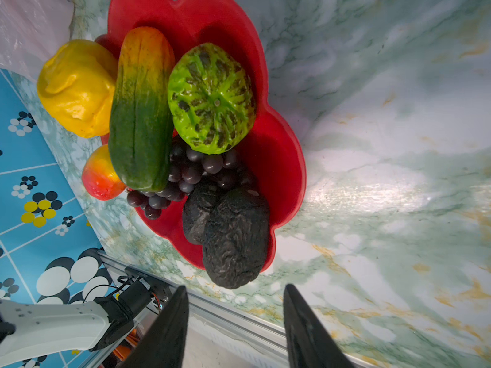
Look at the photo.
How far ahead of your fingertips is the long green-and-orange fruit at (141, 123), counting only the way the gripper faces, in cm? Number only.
9.0

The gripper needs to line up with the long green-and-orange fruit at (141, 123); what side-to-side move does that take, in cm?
left 6.7

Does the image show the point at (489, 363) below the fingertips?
yes

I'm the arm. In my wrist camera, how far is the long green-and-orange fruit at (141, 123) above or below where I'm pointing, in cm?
up 5.5

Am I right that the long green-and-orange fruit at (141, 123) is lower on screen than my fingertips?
no

